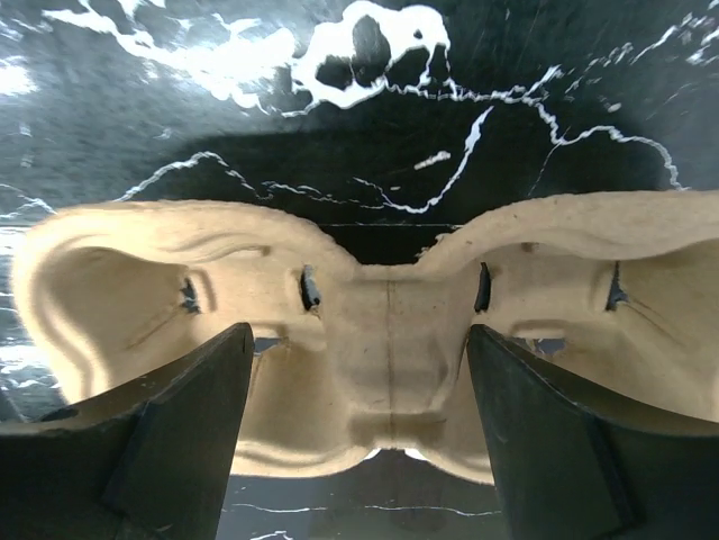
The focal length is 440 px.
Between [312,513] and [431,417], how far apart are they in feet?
0.50

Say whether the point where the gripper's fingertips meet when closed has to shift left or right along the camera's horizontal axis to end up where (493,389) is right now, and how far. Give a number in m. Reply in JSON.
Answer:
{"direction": "right", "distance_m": 0.037}

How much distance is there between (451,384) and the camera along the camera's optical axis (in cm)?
13.1

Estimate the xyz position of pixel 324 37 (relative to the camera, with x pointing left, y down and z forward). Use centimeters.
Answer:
(1.1, -6.4, 11.8)

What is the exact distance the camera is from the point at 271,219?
3.98 inches

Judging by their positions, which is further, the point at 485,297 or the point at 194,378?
the point at 485,297

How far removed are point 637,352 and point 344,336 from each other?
104mm

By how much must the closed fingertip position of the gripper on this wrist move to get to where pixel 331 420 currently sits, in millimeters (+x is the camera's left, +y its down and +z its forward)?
(9, 31, 3)

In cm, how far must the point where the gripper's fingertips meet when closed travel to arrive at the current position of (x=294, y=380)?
3.7

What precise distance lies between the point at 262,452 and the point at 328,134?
0.354 feet

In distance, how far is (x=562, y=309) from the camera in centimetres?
15.9

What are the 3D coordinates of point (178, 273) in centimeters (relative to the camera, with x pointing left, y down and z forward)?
(6.7, 0.0, 15.9)

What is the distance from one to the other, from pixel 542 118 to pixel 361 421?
4.18 inches

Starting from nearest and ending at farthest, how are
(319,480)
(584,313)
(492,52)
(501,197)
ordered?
(492,52), (501,197), (584,313), (319,480)

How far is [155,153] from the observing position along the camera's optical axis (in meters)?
0.14

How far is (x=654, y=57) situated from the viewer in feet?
0.38

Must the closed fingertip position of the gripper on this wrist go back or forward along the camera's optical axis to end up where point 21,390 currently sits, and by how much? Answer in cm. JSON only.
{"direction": "forward", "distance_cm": 5.9}

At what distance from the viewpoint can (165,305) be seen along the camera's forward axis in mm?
156

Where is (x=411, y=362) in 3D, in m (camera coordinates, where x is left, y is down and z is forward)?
(-0.013, 0.024, 0.122)

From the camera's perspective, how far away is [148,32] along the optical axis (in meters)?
0.12

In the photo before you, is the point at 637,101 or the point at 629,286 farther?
the point at 629,286

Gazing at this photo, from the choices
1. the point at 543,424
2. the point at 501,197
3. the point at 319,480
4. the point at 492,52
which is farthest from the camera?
the point at 319,480

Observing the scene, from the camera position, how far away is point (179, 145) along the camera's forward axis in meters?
0.14

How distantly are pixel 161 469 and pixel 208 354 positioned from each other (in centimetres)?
3.3

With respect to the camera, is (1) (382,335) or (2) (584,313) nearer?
(1) (382,335)

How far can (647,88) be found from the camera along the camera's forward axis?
0.12 meters
